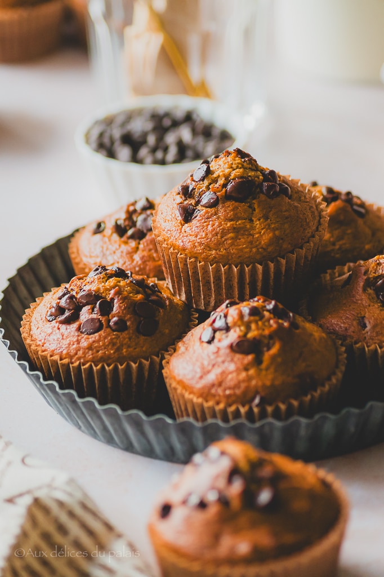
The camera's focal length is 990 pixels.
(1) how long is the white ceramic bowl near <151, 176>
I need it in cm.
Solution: around 9.3 centimeters
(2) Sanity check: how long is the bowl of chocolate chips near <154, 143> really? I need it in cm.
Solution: around 9.8 centimeters
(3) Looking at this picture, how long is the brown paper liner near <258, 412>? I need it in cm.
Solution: around 6.1 centimeters
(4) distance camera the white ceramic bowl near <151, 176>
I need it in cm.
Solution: around 55.8 centimeters
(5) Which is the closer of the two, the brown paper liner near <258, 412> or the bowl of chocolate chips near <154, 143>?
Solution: the brown paper liner
